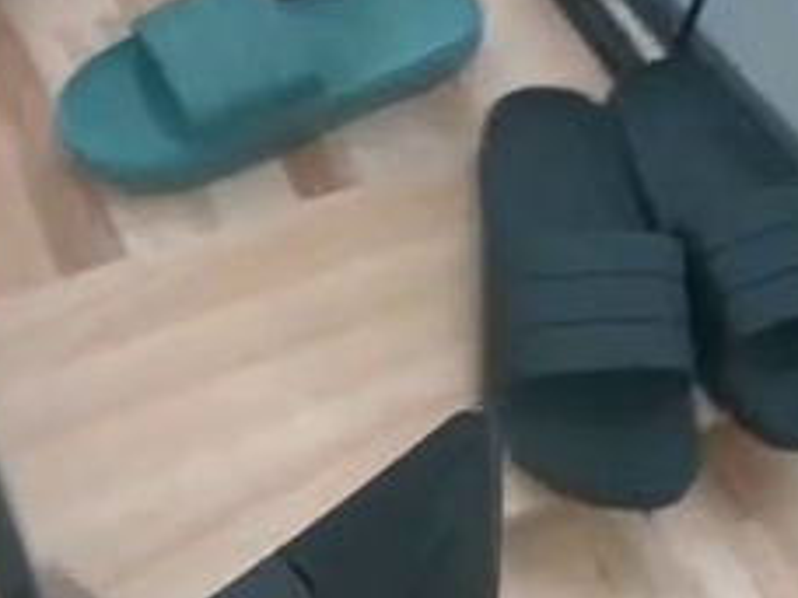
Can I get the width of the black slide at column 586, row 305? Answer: 9.2 centimetres
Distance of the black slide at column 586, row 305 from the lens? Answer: 51.1 centimetres
